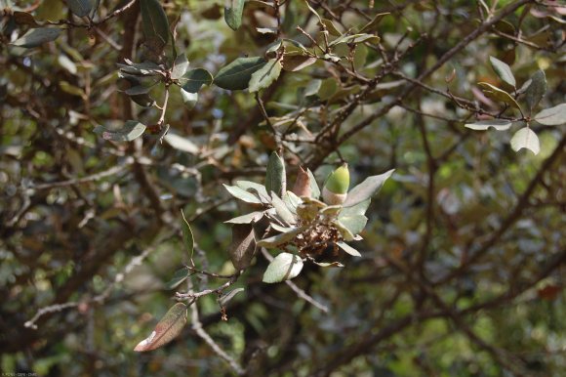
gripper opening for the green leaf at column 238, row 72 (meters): 0.015
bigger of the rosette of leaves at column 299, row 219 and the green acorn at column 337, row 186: rosette of leaves
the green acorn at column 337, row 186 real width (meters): 0.012
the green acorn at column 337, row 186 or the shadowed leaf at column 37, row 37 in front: green acorn
